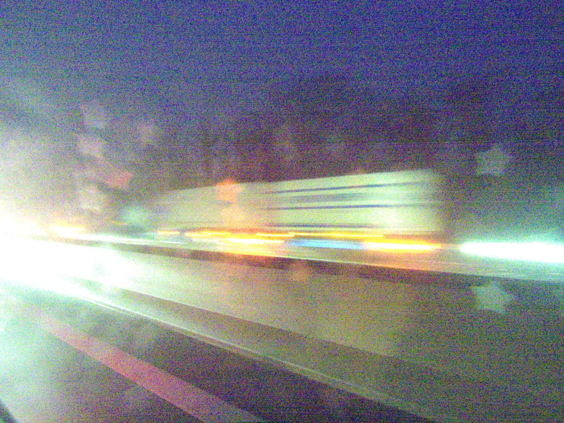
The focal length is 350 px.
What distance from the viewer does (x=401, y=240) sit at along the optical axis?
15599 mm

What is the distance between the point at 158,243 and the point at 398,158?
11221mm

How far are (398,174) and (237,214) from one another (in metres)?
9.76

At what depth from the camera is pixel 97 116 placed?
1.64 meters

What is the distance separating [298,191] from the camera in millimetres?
18750

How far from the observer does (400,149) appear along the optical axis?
1554 centimetres

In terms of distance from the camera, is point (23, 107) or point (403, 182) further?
point (403, 182)

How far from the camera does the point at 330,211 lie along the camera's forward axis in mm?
17562

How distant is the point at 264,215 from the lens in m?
20.1

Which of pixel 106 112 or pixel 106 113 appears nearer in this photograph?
pixel 106 112

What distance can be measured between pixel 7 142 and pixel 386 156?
1579cm

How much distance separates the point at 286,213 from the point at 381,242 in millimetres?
6357

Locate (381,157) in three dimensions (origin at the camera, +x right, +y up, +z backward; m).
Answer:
(4.41, 2.35, -16.02)

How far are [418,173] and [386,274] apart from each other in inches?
172

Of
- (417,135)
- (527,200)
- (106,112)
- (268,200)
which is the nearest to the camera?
(106,112)

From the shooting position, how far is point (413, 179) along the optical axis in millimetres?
15309

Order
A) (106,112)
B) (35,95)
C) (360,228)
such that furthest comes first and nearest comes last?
(360,228) > (106,112) > (35,95)

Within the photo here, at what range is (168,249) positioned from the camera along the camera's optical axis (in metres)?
7.84

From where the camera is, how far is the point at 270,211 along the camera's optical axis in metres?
19.9

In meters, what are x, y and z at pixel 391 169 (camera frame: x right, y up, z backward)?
(4.78, 1.82, -15.87)

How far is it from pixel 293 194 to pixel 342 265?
5834 millimetres

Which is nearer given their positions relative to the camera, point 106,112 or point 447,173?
point 106,112

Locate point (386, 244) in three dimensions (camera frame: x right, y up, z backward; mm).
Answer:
(4584, -1421, -15867)
